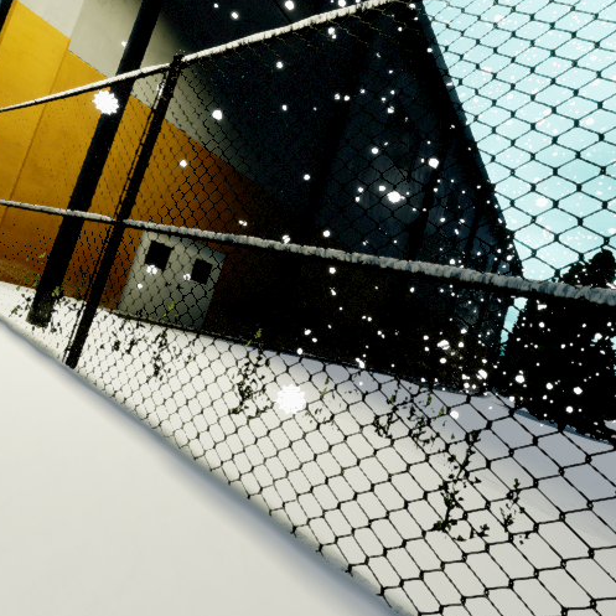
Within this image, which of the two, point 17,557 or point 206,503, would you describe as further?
point 206,503

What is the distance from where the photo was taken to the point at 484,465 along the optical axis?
5.85 metres

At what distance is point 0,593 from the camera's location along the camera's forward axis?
1.10 metres

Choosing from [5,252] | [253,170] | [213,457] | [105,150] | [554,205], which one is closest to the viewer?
[554,205]

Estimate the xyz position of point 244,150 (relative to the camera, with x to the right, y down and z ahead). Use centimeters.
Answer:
(-197, -492, 1218)

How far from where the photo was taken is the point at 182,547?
1.57m

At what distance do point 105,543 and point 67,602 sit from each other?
0.30 m

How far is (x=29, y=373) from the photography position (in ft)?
9.65

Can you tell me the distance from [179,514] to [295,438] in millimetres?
1828

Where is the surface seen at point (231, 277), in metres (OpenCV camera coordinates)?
(-2.52, -1.03, 12.90)

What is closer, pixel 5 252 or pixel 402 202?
pixel 5 252

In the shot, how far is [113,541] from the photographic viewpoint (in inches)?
56.8

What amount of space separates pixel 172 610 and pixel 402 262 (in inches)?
62.0

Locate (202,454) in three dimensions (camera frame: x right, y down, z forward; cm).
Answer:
(-66, 92, 251)

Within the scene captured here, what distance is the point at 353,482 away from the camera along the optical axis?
2885mm

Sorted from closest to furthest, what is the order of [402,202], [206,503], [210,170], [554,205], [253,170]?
[554,205] → [206,503] → [210,170] → [253,170] → [402,202]

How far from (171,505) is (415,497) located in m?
1.89

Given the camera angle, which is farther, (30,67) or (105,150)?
(30,67)

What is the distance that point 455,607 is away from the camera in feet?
5.73

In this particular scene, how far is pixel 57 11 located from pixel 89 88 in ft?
14.7

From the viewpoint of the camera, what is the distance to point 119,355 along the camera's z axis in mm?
4570

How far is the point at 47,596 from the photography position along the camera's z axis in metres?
1.13

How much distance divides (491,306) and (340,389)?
39054 mm
